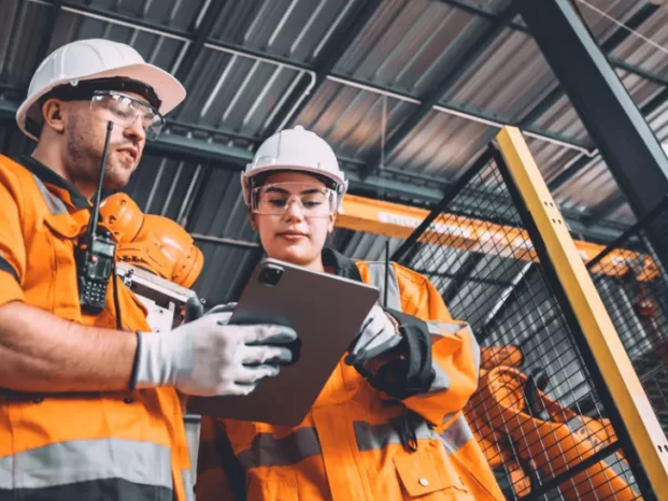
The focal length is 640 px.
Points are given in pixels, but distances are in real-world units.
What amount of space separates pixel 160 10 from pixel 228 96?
4.20 ft

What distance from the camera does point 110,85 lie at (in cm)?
207

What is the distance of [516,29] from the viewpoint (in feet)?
24.4

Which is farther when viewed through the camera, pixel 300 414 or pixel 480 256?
pixel 480 256

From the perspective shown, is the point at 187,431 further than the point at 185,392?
Yes

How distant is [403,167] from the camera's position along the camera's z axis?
892 centimetres

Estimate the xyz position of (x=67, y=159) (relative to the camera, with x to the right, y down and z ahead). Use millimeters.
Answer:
(-810, -278, 1924)

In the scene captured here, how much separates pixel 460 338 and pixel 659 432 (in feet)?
2.45

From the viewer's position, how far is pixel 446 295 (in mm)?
3757

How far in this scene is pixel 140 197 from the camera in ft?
27.3

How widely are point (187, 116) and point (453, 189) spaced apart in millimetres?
5037

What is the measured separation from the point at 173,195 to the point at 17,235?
712 centimetres

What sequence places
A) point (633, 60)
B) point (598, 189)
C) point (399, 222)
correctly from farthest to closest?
point (598, 189) → point (633, 60) → point (399, 222)

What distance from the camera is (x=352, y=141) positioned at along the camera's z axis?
8.39 m

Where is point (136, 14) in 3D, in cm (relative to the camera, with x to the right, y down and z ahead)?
(-206, -246, 650)

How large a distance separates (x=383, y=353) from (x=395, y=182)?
7.20m

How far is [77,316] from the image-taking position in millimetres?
1517

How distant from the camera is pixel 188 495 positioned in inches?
62.6

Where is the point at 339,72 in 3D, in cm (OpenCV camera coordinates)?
(7, -213, 749)

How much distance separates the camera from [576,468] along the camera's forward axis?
2.69 metres

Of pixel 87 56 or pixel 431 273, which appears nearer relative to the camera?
pixel 87 56

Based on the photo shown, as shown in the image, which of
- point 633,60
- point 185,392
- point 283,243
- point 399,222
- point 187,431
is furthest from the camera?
point 633,60

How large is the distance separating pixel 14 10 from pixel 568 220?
8.41m
